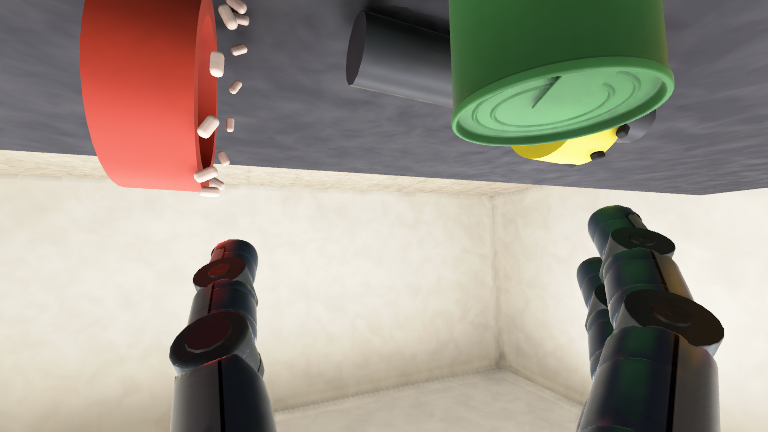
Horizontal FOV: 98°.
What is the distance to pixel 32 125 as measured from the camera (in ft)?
1.14

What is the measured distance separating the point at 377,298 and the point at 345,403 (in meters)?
1.62

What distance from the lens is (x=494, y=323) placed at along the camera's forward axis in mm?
6399

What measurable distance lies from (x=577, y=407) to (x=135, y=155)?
609.4 centimetres

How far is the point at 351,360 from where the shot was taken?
5292mm

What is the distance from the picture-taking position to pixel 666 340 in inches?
2.22

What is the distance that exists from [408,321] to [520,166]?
5.48 m

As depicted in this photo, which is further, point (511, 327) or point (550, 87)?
point (511, 327)

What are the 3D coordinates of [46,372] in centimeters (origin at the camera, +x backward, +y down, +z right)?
(-391.7, 184.1, -397.0)

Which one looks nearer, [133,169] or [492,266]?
[133,169]

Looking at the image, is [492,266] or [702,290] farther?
[492,266]

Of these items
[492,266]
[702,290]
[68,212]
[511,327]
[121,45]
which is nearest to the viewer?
[121,45]

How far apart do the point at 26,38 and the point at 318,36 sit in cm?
18.0

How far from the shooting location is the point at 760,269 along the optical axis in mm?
3150

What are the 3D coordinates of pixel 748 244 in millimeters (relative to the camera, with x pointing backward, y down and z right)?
(-3228, 276, 3533)

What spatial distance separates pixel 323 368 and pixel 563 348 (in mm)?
3688

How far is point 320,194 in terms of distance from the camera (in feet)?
17.52

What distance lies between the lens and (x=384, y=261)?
5655 mm

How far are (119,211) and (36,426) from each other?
8.526 feet

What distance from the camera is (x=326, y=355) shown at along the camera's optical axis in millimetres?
5152

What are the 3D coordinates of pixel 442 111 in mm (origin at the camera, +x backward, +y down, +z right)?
(-334, -105, 59)

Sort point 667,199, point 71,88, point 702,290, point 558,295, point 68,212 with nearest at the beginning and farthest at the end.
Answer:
point 71,88 < point 702,290 < point 667,199 < point 68,212 < point 558,295

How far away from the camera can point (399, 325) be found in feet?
18.55
